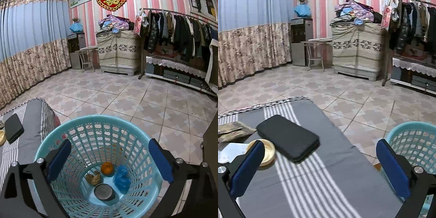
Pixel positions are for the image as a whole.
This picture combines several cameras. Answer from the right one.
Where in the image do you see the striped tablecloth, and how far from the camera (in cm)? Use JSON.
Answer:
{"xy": [320, 195], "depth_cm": 18.8}

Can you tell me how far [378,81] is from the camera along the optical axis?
196.2 cm

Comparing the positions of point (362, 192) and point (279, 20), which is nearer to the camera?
point (362, 192)

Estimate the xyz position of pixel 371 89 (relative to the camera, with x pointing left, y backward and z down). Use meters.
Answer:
(-0.571, -1.692, -0.245)

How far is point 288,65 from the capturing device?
281.9cm

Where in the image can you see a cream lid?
(268,150)

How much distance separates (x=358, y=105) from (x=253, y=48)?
6.884 feet

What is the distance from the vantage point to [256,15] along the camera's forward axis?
1804 mm

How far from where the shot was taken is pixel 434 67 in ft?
4.797

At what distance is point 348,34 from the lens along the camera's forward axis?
176.9cm

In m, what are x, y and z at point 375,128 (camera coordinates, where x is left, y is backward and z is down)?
(-0.395, -1.056, 0.160)

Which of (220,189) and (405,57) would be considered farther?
(405,57)

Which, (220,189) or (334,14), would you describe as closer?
(220,189)

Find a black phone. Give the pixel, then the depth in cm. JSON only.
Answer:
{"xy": [287, 138], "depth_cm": 27.9}

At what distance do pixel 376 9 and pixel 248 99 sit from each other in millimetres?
2374

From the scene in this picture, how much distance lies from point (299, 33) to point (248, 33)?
3.386 feet

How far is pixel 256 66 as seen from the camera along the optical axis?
2266 millimetres

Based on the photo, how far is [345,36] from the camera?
1.813 metres

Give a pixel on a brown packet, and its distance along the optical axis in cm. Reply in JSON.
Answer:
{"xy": [231, 130], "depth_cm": 27.3}

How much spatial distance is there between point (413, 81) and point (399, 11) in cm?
100.3

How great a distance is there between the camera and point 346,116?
3.935 ft
